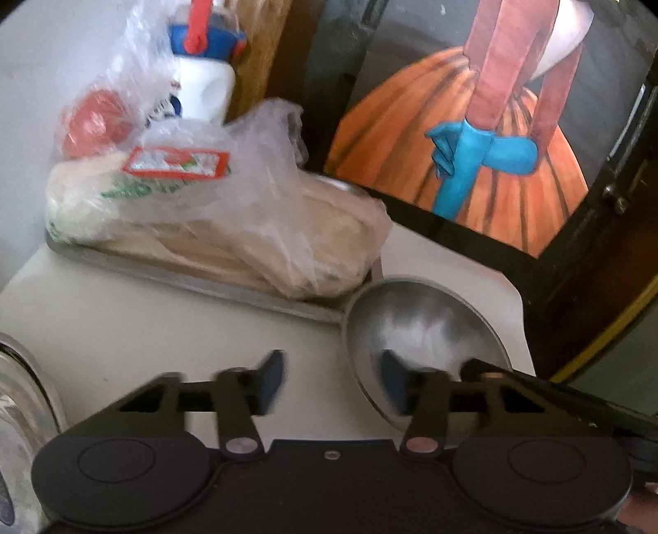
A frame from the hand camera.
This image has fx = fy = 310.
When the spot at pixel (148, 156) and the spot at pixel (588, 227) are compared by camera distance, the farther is the spot at pixel (588, 227).
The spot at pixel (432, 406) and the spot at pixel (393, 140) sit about 22.5 inches from each other.
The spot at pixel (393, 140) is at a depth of 21.5 inches.
